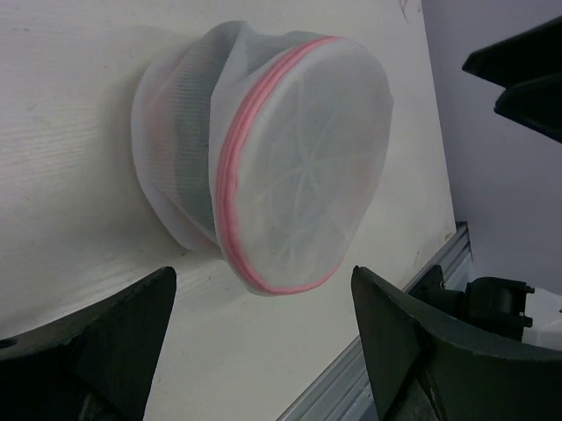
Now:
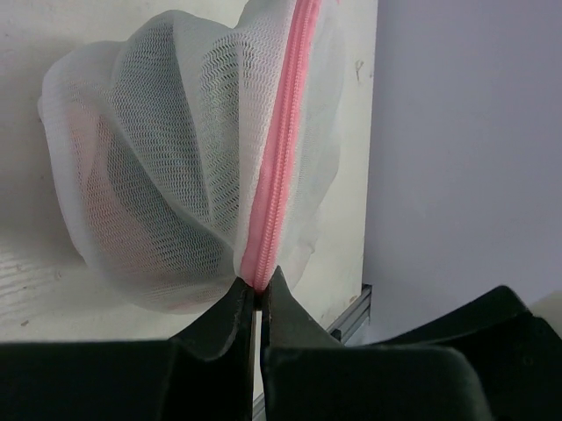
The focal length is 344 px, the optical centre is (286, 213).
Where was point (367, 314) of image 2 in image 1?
[468, 250]
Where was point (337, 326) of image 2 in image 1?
[436, 262]
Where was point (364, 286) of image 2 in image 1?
[458, 224]
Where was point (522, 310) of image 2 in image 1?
moved
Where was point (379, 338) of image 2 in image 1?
[487, 274]
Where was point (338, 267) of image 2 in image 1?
[425, 205]
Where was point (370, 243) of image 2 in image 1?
[455, 180]
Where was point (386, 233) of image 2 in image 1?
[471, 166]
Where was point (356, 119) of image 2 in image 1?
[413, 58]
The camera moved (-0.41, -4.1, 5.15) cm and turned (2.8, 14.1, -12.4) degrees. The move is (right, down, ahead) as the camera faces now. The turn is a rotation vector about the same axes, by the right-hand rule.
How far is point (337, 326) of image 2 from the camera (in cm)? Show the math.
Same point in image 1: (436, 262)
Lens distortion: small
Without the rotation = (436, 262) rotated by (-2.8, -14.1, 12.4) degrees = (330, 296)
Shift in y = 296 − 326 = -30 px
Pixels from centre = 296 − 213 = 83 px
Depth = (focal length × move down − pixels from centre × move ahead) ÷ shift = (344 × (-4.1) − 83 × 5.15) ÷ (-30) = (-1410.4 − 427.45) ÷ (-30) = -1837.85 ÷ (-30) = 61.3 cm
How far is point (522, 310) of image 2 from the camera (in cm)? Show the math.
Same point in image 1: it moved, so can't triangulate
Depth ≈ 19.6 cm
